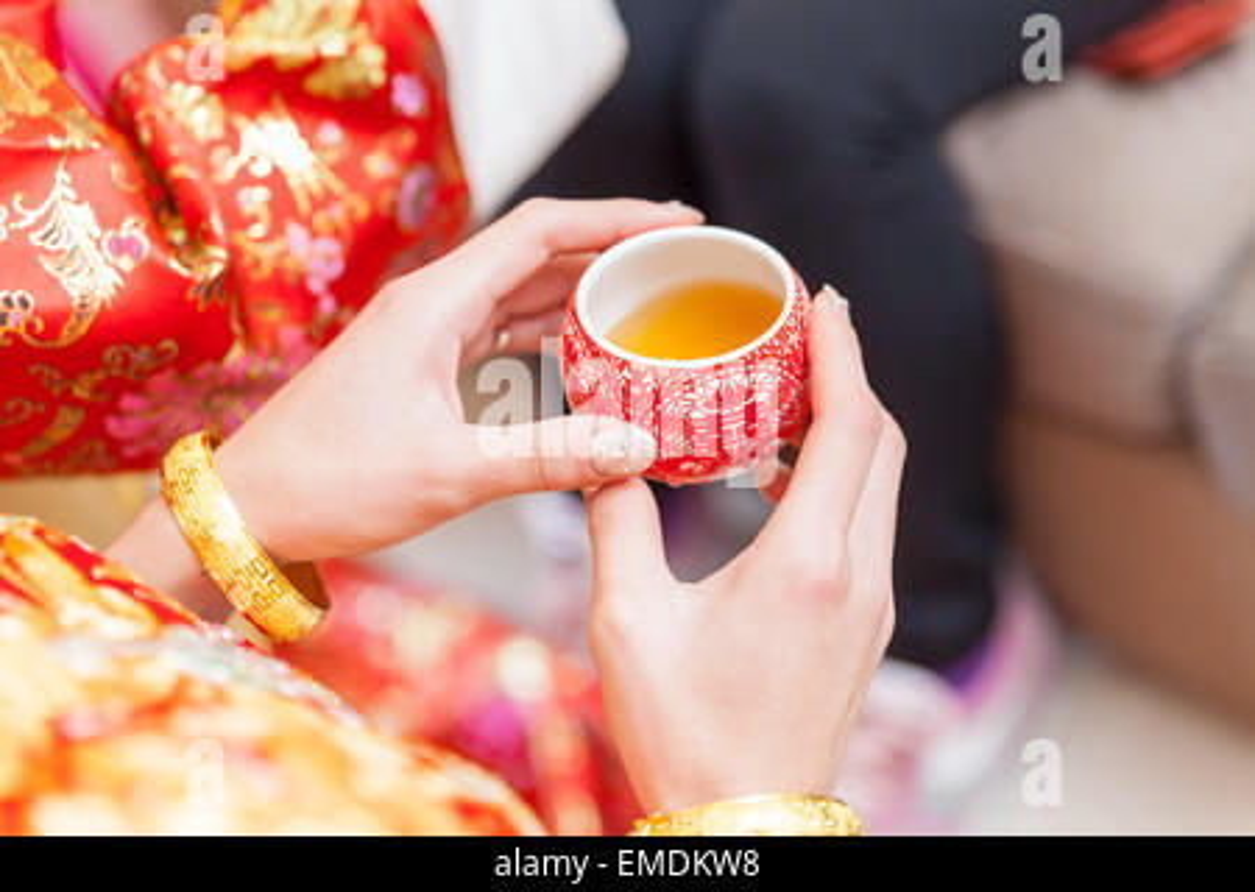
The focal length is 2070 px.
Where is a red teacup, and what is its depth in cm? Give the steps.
Pixel: (690, 391)
Endpoints: (609, 252), (768, 452)
Apparent size = sqrt((768 - 609)^2 + (452 - 252)^2) = 256 px
Actual size: about 7.4 cm
Distance from the camera = focal length * actual size / apparent size = 2070 * 7.4 / 256 = 59.8 cm
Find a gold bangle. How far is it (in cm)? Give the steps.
Pixel: (757, 818)
Endpoints: (634, 826), (854, 815)
Apparent size = sqrt((854 - 634)^2 + (826 - 815)^2) = 220 px
Actual size: about 6.0 cm
Distance from the camera = focal length * actual size / apparent size = 2070 * 6.0 / 220 = 56.5 cm
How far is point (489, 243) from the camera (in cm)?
65.0
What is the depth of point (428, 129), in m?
0.692
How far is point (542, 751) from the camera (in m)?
0.785
